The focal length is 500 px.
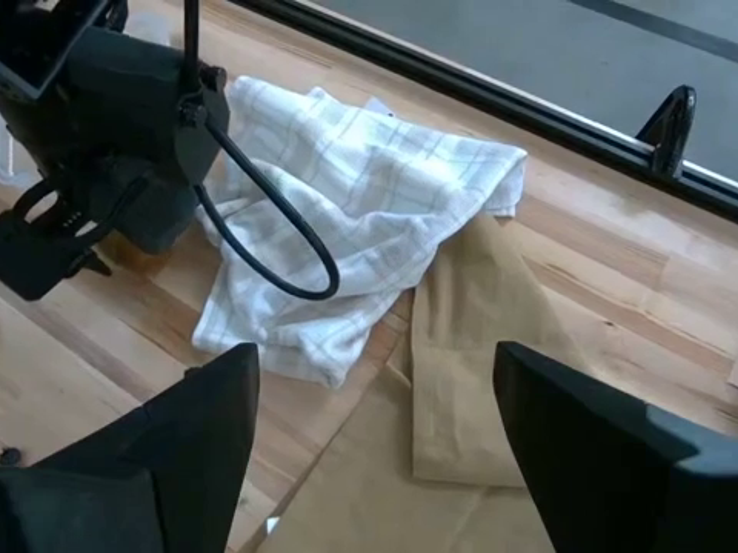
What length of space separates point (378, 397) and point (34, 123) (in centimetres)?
30.0

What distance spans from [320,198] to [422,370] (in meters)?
0.164

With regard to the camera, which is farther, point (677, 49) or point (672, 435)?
point (677, 49)

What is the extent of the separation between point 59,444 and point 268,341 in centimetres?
18.7

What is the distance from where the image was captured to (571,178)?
48.3cm

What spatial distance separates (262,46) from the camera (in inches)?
21.28

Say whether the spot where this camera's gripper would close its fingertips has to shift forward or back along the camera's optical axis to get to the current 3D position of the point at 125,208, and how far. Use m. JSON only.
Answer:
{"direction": "forward", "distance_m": 0.183}

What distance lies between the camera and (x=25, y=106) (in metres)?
0.264

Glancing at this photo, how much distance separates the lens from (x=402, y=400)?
0.400 metres

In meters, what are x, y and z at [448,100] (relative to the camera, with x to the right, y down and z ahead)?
(0.080, -0.180, 0.513)

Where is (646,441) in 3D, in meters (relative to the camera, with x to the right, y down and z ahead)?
(0.035, 0.021, 0.065)

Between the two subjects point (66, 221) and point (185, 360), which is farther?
point (185, 360)

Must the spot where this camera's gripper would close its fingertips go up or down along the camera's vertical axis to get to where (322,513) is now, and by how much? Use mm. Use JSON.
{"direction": "down", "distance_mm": 155}

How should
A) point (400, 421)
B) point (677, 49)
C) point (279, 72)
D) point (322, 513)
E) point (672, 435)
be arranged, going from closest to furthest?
point (672, 435)
point (322, 513)
point (400, 421)
point (279, 72)
point (677, 49)

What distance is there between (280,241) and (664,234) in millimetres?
346

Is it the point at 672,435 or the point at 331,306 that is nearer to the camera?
the point at 672,435

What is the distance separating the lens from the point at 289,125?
0.430m

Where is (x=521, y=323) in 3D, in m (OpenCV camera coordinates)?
(0.125, 0.038, 0.417)

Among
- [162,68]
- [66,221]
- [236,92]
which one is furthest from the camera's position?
[236,92]

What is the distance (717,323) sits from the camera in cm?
43.7

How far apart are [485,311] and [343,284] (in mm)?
121

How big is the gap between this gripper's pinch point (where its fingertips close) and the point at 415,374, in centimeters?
30.1

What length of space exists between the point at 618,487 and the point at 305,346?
31.3 cm

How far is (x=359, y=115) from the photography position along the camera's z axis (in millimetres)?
450

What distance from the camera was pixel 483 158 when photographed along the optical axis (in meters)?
0.433

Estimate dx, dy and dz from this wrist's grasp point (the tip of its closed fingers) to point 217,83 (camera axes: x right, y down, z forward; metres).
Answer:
(-0.090, -0.129, 0.169)

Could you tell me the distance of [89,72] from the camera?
0.800 ft
